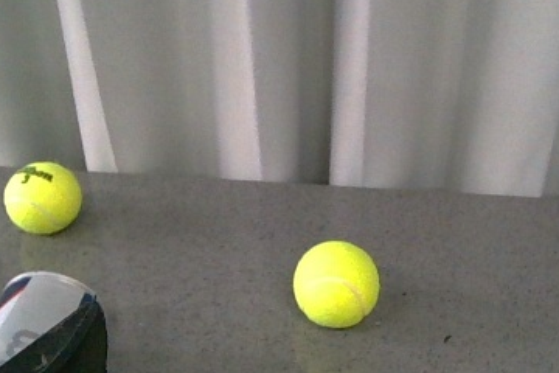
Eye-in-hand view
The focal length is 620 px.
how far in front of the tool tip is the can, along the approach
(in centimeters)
23.4
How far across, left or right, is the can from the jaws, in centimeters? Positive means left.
18.1
